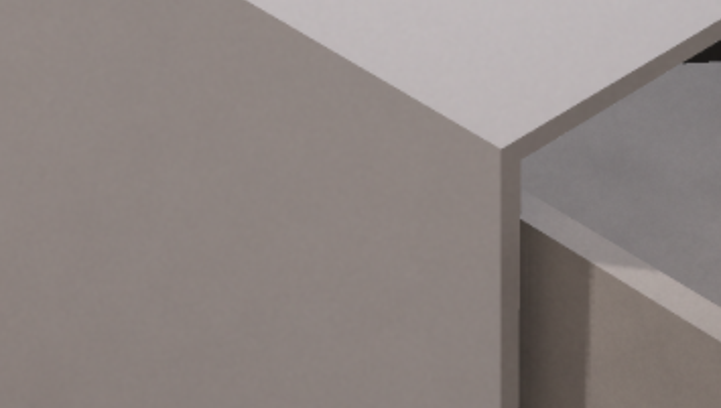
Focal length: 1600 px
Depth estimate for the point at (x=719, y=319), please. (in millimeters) 321mm.
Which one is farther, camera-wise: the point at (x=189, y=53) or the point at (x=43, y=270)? The point at (x=43, y=270).
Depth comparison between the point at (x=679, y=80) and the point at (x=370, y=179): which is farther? The point at (x=679, y=80).
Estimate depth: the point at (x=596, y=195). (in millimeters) 482mm.
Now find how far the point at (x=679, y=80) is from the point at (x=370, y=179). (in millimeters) 194mm.
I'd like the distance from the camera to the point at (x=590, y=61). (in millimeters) 350mm.
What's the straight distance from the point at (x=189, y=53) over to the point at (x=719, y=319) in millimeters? 159mm.
